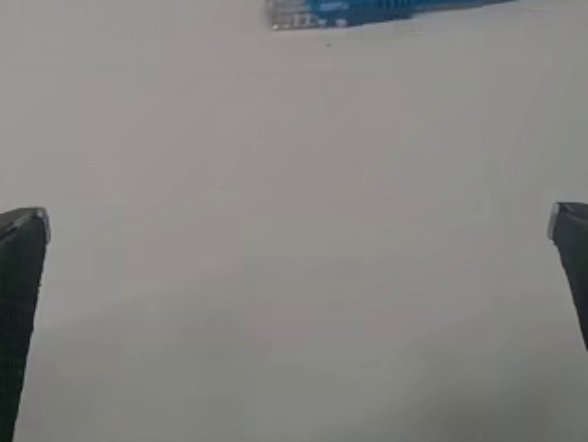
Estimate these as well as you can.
At what distance from the camera does point (15, 317) appear? Tell me briefly. Estimated at 8.8 cm.
At what distance from the camera does point (366, 19) appear? Tell me briefly. Estimated at 20.7 cm.
At what distance from the camera does point (40, 221) appear? Tell me briefly. Estimated at 9.8 cm.
At what distance from the camera does point (334, 426) appear? Tell me briefly. Estimated at 12.6 cm.
